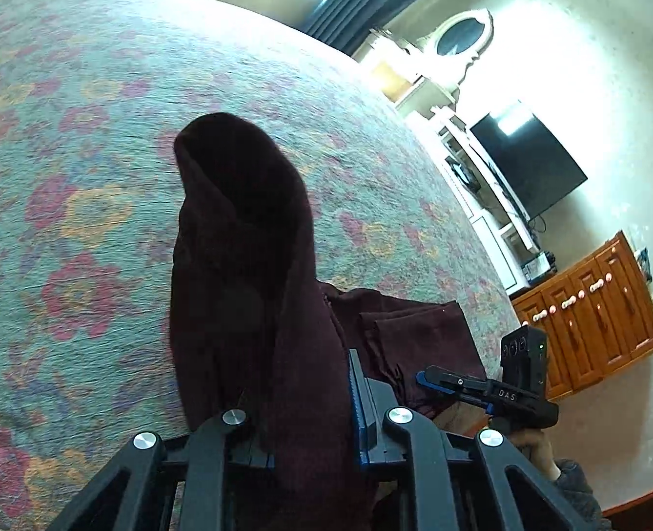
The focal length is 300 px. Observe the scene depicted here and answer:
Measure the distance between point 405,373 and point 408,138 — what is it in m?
0.94

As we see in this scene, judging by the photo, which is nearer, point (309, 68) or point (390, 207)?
point (390, 207)

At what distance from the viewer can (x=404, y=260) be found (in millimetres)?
484

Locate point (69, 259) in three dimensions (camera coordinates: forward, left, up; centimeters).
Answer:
(16.3, 19.5, 0.8)

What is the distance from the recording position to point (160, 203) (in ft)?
0.79

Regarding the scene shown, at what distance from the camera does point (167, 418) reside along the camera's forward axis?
162 mm

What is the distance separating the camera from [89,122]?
227mm

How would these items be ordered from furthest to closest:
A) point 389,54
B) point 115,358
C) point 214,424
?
1. point 389,54
2. point 115,358
3. point 214,424

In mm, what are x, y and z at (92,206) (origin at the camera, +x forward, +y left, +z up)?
(195, 200, 54)

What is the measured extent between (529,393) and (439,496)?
0.27 metres

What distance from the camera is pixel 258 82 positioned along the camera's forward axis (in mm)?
509

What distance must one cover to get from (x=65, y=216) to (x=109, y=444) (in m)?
0.18

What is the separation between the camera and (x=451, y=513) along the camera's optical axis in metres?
0.04

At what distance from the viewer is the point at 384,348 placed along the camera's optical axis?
1.088 feet

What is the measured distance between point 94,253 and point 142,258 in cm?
4.2

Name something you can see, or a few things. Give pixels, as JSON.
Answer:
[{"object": "pants", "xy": [245, 269]}]

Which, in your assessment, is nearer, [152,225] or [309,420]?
[309,420]

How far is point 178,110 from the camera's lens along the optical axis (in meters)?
0.32
